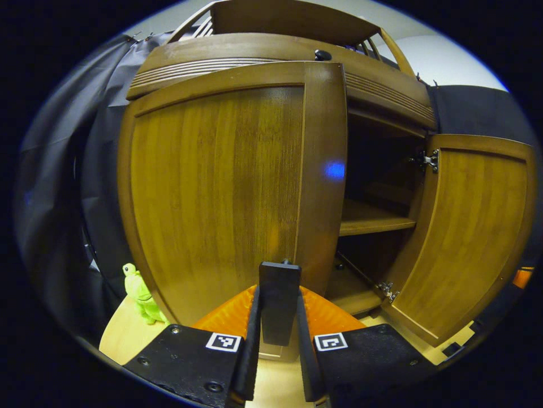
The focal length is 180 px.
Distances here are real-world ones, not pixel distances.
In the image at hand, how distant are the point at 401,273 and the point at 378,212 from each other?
7.32 inches

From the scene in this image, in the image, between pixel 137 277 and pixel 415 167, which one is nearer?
pixel 415 167

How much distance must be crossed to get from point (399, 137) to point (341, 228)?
0.913ft

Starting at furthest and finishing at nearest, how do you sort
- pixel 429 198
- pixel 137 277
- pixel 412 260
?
pixel 137 277 → pixel 412 260 → pixel 429 198

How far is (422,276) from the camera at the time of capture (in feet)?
0.820

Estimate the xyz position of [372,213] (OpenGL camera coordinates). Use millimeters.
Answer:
(227, -23, -363)

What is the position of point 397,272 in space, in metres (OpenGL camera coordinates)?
(0.311, -0.193, -0.337)

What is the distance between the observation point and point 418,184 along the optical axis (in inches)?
11.04

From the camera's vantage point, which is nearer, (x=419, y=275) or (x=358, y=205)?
(x=419, y=275)

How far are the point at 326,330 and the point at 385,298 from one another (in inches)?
17.88

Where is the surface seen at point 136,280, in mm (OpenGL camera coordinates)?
(-357, -223, -333)

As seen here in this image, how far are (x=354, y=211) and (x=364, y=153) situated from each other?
21.3 cm

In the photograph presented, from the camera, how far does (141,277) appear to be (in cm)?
34.9

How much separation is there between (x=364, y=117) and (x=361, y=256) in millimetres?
481

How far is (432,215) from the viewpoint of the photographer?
24.3cm

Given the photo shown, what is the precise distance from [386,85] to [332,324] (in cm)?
35.4

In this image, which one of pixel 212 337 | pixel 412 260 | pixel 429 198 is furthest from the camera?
pixel 412 260

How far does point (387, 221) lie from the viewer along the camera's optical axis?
305 millimetres

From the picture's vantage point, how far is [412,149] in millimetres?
280

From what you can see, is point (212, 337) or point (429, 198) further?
point (429, 198)

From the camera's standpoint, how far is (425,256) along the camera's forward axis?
256mm

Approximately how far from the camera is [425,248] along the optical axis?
0.852ft

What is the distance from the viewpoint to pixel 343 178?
0.423 ft
